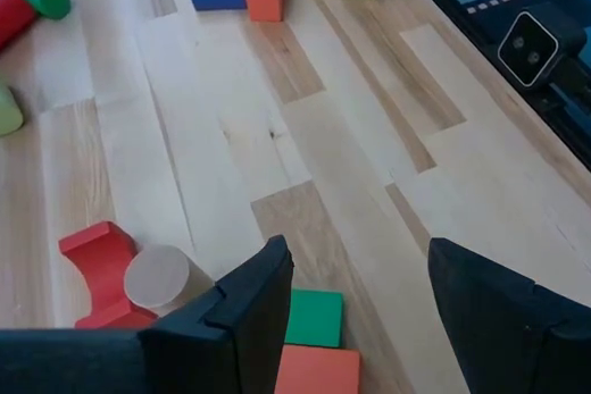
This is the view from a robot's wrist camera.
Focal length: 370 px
**Where does the wooden cylinder at column 163, row 282 lie vertically with respect to the gripper's line of approach, according to the wrist camera? Use a full sentence.**
To bring the jaws onto the wooden cylinder at column 163, row 282 vertically in the wrist view, the gripper should travel 40 mm down.

**Does the hand's line of travel pass the green block at column 314, row 318 at a distance of 40 mm or less?**
No.

**teleop check: sideways distance from claw to the red arch at column 94, row 258? Use a full sentence.**
The lateral offset of the red arch at column 94, row 258 from the gripper fingertips is 147 mm left.

**Along the gripper frame's vertical axis, how far is the red arch at column 94, row 258 from where the gripper points? Use a full sentence.**
In tool coordinates, the vertical delta from the gripper's pointing axis to the red arch at column 94, row 258 is 54 mm down.

**The wooden cylinder at column 163, row 282, left or right of the fingertips, and how much? Use a full sentence.**
The arm's lateral step to align the jaws with the wooden cylinder at column 163, row 282 is 85 mm left.

